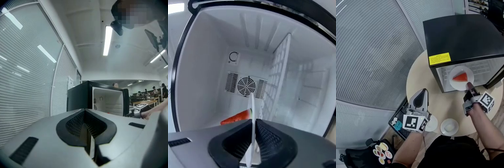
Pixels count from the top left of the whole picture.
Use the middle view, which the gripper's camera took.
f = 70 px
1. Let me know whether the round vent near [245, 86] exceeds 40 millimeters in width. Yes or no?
Yes.
